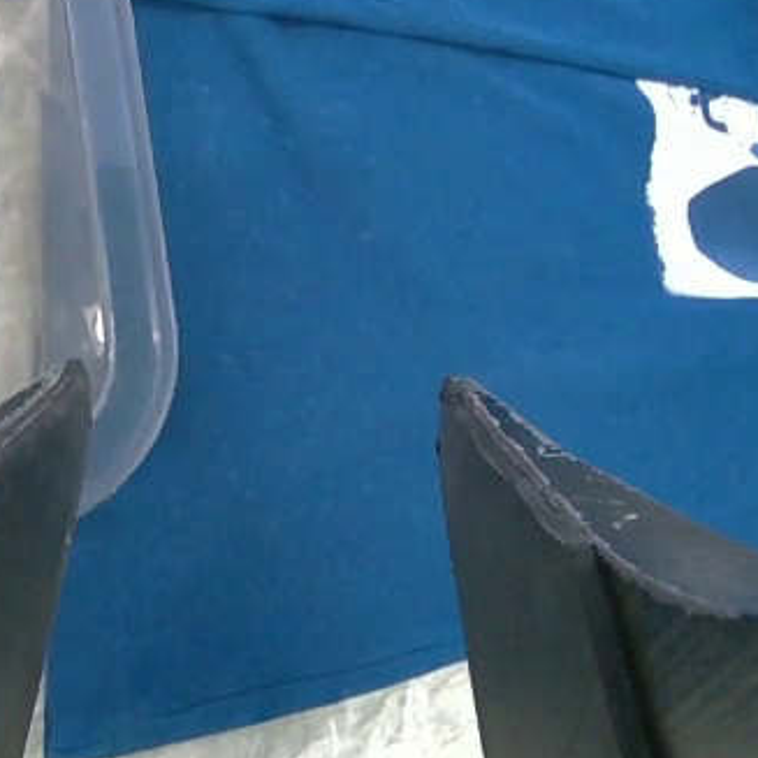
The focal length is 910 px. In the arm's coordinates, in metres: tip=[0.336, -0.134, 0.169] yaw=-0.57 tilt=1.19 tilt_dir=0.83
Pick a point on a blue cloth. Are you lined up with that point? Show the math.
Blue cloth: at (494, 128)
Going straight down, the gripper lands at: (159, 433)
Offset right in the image ~ 0.155 m
Offset up in the image ~ 0.141 m
Image right, in the arm's axes = (cos(yaw), sin(yaw)) = (cos(-0.57), sin(-0.57)) = (0.842, -0.540)
Image up, in the arm's axes = (-sin(yaw), cos(yaw)) = (0.540, 0.842)
Move = offset right * image right + offset up * image up = 0.155 * (0.842, -0.540) + 0.141 * (0.540, 0.842) = (0.207, 0.035) m
Target = tip + move = (0.336, -0.134) + (0.207, 0.035) = (0.543, -0.099) m
Distance to move = sqrt(0.207**2 + 0.035**2) = 0.210 m
Lined up (within 0.02 m)? 0.210 >= 0.02, so no
